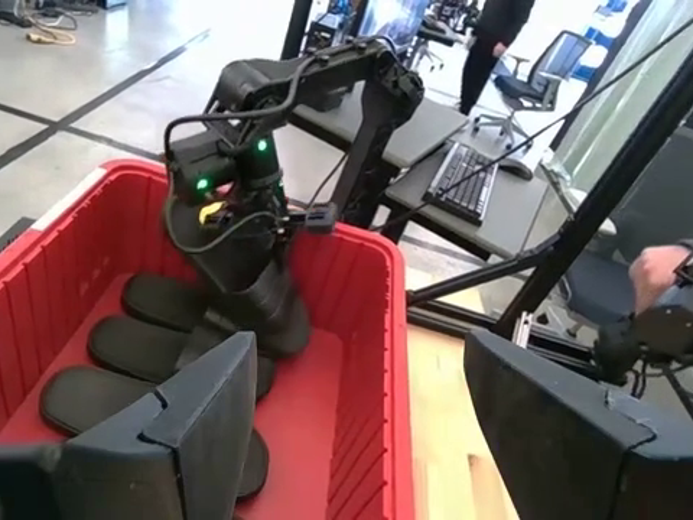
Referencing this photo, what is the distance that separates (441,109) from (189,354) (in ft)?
4.30

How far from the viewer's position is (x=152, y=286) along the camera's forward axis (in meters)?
0.70

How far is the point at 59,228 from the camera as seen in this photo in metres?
0.51

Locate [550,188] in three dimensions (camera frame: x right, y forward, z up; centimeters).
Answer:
(66.8, 157.6, 23.5)

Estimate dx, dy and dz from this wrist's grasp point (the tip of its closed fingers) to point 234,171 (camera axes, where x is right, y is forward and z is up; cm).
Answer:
(-13.2, 42.0, 12.2)

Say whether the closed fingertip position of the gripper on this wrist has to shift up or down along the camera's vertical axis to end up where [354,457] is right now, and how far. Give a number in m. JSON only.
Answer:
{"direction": "down", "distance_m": 0.198}

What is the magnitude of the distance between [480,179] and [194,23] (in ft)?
15.14

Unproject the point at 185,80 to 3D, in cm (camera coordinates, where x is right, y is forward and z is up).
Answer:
(-130.7, 371.4, 145.6)

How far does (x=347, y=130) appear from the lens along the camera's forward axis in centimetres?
120.9

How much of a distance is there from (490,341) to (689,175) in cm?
233.1

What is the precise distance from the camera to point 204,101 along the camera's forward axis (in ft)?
11.58

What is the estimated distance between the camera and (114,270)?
0.70 metres

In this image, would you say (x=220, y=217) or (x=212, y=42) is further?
(x=212, y=42)

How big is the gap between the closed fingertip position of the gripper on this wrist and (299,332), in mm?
598

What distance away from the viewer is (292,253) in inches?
28.03

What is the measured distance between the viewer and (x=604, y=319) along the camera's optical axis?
5.993ft

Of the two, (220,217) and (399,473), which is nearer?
(399,473)

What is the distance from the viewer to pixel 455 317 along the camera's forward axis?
3.113 feet

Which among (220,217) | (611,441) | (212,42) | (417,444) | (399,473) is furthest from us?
(212,42)

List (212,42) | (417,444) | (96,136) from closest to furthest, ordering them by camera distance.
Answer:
(417,444)
(96,136)
(212,42)

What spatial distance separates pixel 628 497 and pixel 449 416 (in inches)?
29.10

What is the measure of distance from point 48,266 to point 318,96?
36.9 centimetres

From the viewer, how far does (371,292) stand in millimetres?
707

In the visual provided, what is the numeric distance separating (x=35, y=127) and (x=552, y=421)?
3197mm

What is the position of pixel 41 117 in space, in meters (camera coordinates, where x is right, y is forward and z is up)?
(-1.824, 2.671, 0.850)

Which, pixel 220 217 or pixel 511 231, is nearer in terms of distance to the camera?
pixel 220 217

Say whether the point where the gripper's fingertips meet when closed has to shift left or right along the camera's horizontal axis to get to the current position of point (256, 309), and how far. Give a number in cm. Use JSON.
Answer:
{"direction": "left", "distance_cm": 12.7}
